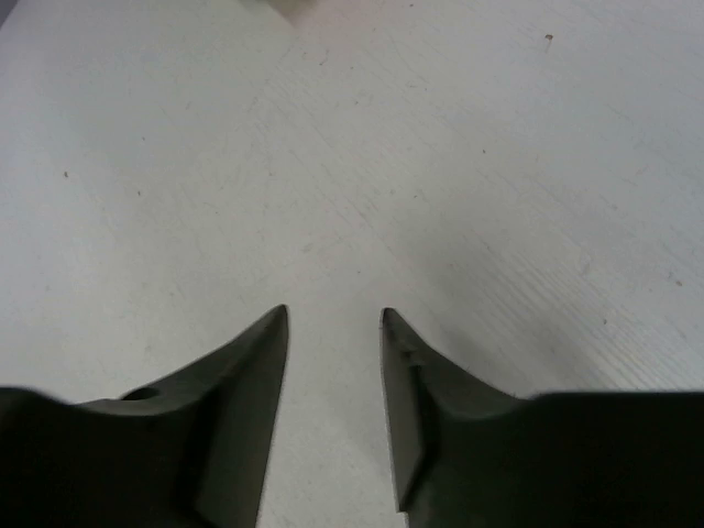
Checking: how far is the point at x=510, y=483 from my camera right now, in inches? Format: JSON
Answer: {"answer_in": 1.4}
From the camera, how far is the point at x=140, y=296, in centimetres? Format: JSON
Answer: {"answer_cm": 33.4}
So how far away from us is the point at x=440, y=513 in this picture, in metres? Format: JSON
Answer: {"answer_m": 0.060}
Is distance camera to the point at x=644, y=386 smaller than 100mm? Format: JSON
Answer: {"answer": false}
